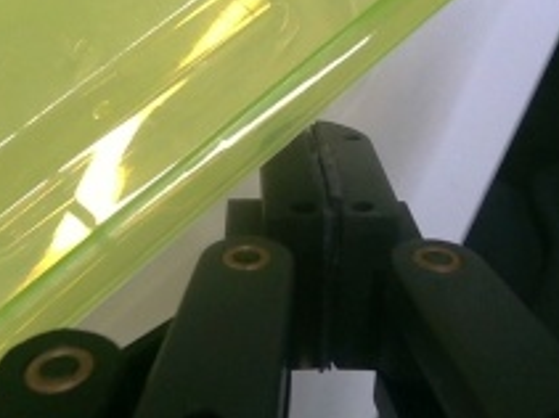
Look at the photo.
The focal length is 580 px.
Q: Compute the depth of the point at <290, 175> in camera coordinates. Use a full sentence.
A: In this image, the depth of the point at <290, 175> is roughly 9.4 centimeters.
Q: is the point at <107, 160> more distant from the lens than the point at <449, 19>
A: no
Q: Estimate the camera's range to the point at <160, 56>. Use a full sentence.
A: Relative to the camera, the point at <160, 56> sits at a depth of 13.5 centimeters.
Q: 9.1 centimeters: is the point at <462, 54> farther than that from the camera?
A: yes
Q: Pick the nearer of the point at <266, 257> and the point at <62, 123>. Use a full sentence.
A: Between the point at <266, 257> and the point at <62, 123>, the one more in the foreground is the point at <266, 257>.
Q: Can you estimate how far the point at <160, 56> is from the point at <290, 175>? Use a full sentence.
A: The estimated distance from the point at <160, 56> to the point at <290, 175> is 5.9 centimeters.
